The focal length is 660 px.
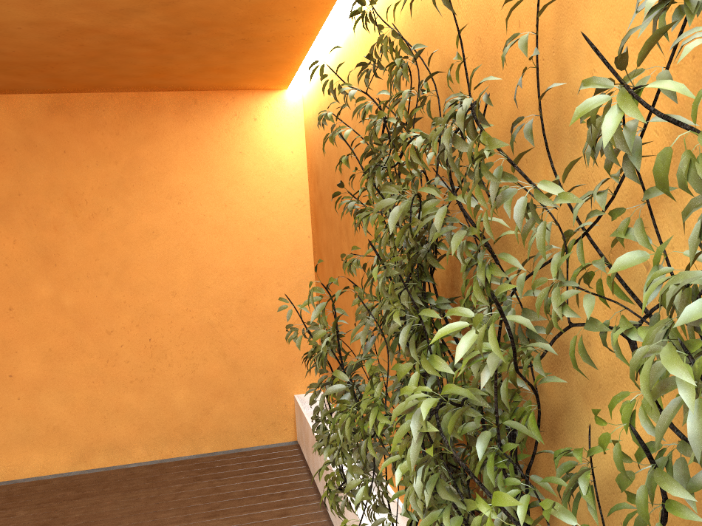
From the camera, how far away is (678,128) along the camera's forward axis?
3.94ft

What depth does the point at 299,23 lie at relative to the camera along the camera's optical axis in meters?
3.72

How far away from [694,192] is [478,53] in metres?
1.03

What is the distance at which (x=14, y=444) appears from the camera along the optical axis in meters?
5.20

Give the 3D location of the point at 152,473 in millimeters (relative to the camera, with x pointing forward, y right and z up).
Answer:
(5117, -1538, -1630)

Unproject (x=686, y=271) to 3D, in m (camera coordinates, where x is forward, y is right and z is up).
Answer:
(0.88, 0.45, -0.01)

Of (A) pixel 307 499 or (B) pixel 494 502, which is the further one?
(A) pixel 307 499

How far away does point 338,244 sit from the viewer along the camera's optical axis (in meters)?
4.49

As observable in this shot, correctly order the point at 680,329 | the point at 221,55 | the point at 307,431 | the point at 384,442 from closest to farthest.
the point at 680,329
the point at 384,442
the point at 221,55
the point at 307,431

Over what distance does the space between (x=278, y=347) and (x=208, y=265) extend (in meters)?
0.91

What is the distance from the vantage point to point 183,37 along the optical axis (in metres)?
3.86

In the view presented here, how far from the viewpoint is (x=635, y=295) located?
125 centimetres

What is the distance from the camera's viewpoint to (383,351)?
3.49 meters

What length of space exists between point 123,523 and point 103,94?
3.20m

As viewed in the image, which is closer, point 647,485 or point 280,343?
point 647,485

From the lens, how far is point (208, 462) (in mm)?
5257

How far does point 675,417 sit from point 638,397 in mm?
115

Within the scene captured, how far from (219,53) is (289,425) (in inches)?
123

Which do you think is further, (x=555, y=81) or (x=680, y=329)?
(x=555, y=81)

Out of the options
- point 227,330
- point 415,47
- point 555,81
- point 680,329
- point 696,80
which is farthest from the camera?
point 227,330

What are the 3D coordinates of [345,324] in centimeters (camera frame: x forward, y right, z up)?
(447, -4, -42)

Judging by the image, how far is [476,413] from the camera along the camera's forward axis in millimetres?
1406

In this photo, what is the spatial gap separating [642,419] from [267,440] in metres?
4.83
